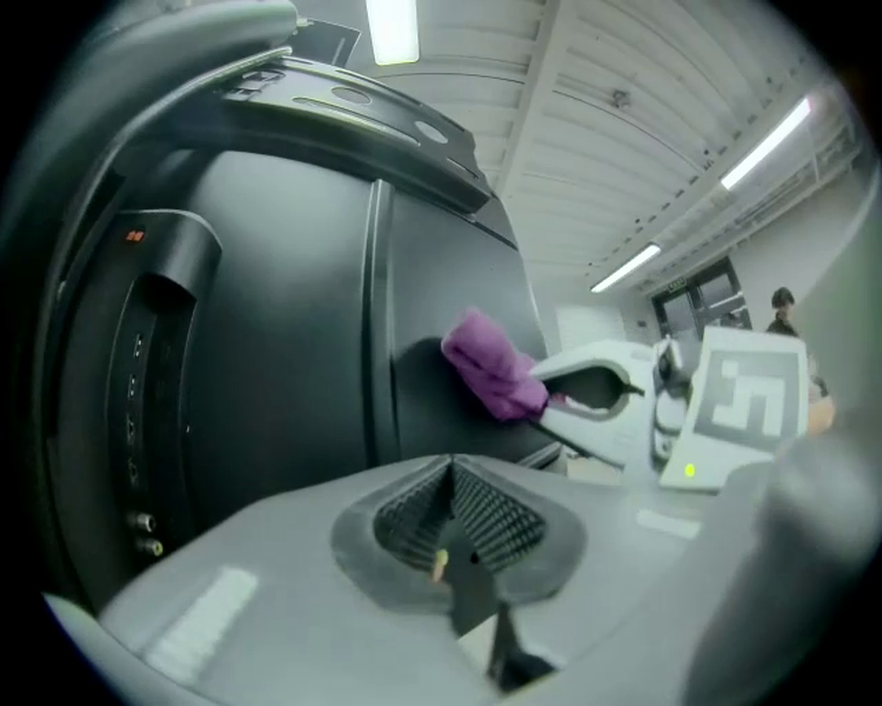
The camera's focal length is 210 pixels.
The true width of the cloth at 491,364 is 5 cm.
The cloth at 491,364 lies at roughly 15 cm from the camera.
